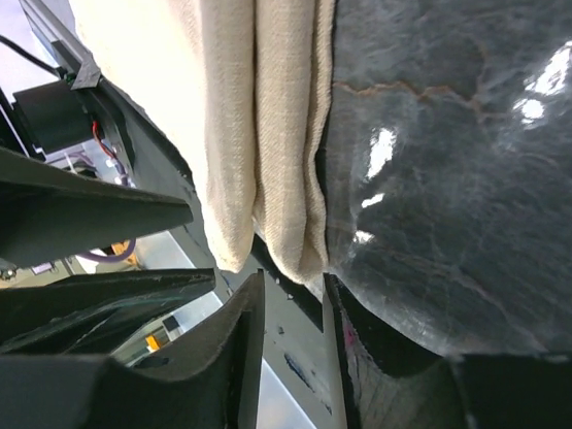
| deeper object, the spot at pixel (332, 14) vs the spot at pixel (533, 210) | The spot at pixel (332, 14). |
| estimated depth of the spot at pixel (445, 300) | 0.109 m. |
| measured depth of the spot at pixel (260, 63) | 0.108 m. |
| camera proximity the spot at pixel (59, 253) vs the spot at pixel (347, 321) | The spot at pixel (347, 321). |
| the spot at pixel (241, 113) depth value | 0.115 m. |
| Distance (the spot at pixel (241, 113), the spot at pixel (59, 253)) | 0.090 m. |
